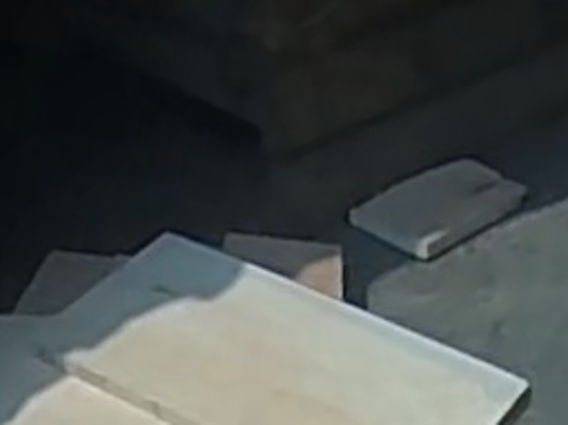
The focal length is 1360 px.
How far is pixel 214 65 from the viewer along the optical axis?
1.220 metres

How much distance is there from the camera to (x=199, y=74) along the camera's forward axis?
125.6cm

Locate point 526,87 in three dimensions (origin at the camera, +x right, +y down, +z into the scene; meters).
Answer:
(0.240, -0.124, 1.327)

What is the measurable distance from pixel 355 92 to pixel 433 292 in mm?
188

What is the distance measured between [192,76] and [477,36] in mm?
267

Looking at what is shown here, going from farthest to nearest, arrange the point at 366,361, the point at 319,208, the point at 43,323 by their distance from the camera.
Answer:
the point at 319,208 → the point at 43,323 → the point at 366,361

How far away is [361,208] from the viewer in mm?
1230

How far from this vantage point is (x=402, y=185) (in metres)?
1.254

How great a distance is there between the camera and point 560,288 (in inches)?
44.56

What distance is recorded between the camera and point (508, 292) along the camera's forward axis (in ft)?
3.701

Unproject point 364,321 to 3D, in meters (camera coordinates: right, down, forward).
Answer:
(0.058, 0.079, 0.979)

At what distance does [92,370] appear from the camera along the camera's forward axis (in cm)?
97.9

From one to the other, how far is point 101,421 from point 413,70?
45.3 centimetres

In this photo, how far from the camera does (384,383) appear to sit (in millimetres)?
907

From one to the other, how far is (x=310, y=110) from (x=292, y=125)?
2.0cm

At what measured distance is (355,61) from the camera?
1163mm

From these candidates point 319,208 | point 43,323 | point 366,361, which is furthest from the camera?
point 319,208

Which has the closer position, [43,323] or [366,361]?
[366,361]

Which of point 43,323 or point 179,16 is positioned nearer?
point 43,323

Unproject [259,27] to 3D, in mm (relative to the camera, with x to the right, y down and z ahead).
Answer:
(-19, -147, 1086)

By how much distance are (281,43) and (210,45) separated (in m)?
0.126

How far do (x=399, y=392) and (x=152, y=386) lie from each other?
0.177 m
